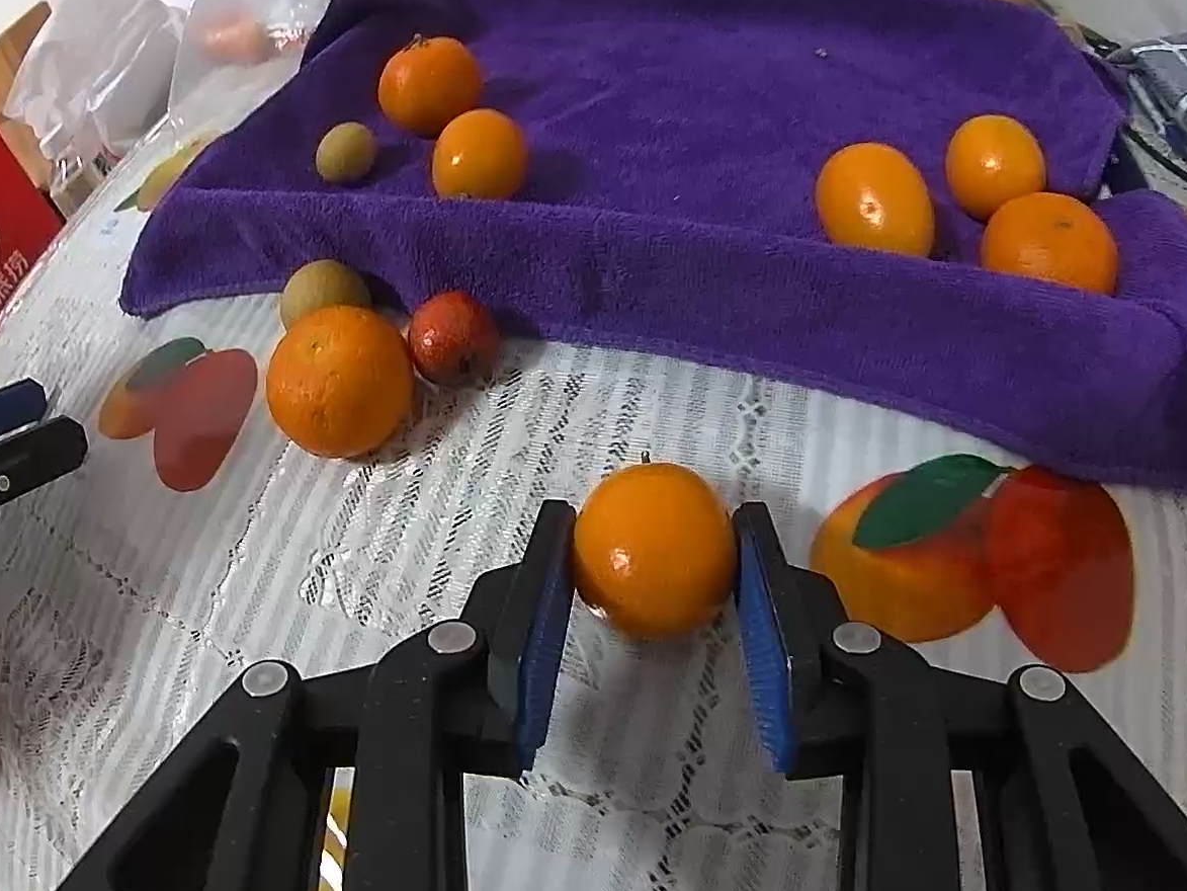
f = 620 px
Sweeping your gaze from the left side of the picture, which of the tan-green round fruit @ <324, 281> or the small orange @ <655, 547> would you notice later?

The small orange.

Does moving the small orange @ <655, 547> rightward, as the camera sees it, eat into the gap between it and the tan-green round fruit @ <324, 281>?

No.

